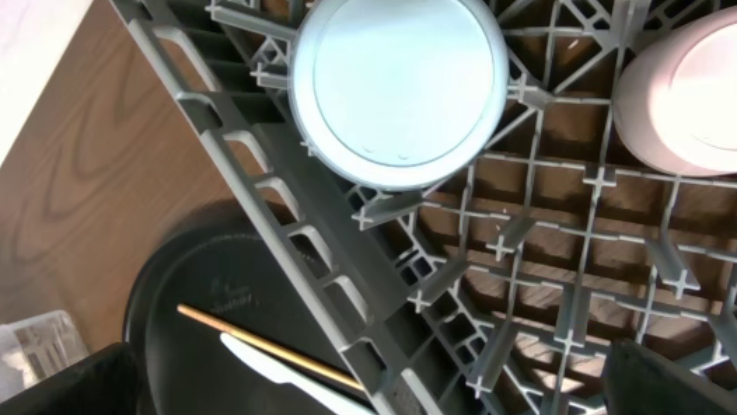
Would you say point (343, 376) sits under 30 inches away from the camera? Yes
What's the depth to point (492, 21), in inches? Roughly 7.8 inches
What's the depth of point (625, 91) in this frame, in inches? Roughly 8.3 inches
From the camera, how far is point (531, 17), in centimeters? Roughly 27.1 centimeters
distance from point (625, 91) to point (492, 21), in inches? Roughly 2.9 inches
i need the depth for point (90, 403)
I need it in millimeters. Roughly 74 millimeters
